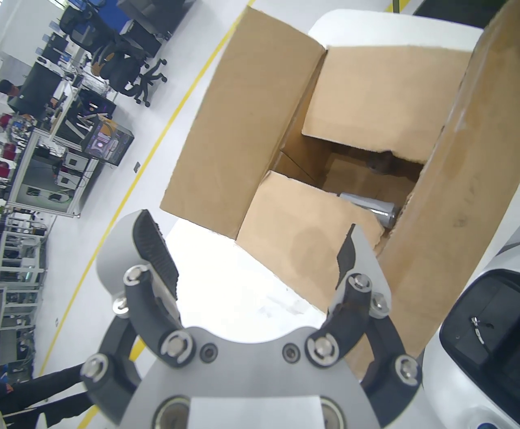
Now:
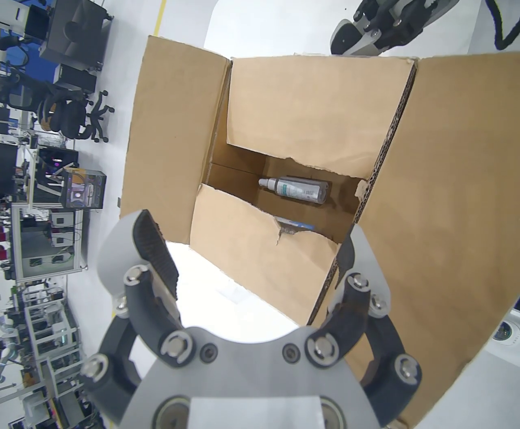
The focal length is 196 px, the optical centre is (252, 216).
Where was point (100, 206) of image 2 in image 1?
[117, 163]
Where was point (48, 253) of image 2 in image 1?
[49, 188]
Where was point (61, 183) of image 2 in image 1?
[89, 128]
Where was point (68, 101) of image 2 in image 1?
[126, 56]
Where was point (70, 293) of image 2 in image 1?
[53, 234]
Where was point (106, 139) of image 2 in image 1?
[148, 104]
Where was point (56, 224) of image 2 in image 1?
[68, 164]
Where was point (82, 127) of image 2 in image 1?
[129, 84]
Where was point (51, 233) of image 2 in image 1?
[59, 171]
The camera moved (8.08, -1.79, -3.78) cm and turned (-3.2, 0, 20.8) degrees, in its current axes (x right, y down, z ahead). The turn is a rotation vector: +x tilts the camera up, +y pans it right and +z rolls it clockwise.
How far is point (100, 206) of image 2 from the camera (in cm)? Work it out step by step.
Same point in image 1: (117, 163)
Lens distortion: too large to triangulate
Depth ≈ 248.5 cm
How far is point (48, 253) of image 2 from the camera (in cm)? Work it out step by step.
Same point in image 1: (49, 188)
Lens distortion: too large to triangulate
Depth ≈ 263.3 cm
